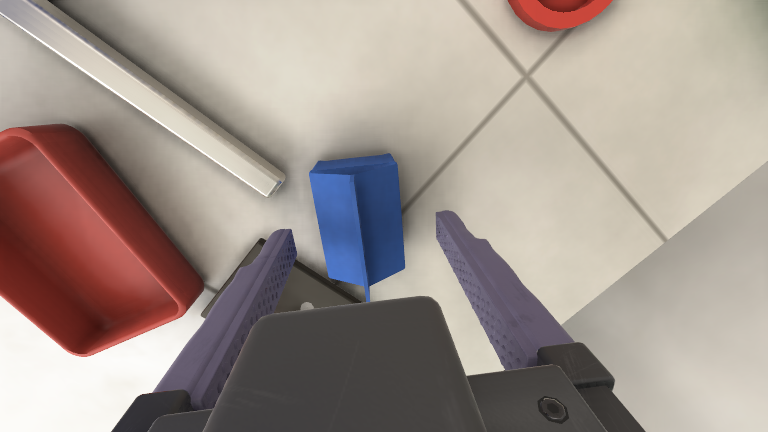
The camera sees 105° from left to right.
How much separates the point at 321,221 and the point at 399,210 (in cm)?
4.6

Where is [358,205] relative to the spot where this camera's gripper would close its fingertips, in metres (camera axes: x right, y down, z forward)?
(-0.003, -0.015, -0.016)

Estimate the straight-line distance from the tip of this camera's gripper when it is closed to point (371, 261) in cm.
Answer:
1.7

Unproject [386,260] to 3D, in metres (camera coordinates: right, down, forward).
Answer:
(0.001, 0.027, 0.176)

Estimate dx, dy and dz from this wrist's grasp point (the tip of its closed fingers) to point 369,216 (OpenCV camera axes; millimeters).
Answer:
(3, -10, -8)

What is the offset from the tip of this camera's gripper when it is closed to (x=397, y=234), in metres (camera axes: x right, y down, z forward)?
(0.019, 0.001, 0.007)

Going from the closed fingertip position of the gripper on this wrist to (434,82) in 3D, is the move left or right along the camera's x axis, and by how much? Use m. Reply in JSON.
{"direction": "right", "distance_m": 0.041}

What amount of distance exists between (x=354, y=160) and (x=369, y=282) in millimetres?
73

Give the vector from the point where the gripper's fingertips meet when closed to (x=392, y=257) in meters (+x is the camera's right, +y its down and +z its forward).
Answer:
(0.016, 0.015, 0.010)

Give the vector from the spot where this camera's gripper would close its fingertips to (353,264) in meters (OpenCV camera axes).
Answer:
(-0.007, 0.018, 0.003)

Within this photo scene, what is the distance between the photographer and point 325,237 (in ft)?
0.567

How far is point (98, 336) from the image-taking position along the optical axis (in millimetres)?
210

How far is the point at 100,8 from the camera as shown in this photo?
0.499 ft

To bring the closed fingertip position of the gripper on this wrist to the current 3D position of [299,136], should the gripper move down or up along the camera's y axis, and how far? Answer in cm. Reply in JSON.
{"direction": "up", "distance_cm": 5.9}

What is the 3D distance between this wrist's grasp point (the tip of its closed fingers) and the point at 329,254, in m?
0.028

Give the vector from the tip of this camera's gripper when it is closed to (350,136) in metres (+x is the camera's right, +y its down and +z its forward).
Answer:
(-0.011, -0.060, 0.017)

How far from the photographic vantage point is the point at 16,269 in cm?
18.5

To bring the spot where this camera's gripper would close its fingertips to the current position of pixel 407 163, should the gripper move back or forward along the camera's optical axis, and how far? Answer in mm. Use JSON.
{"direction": "forward", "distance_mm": 26}

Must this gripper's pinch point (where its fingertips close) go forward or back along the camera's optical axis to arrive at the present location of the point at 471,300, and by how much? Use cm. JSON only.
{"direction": "back", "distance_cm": 5.2}

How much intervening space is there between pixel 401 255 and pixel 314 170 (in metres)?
0.073
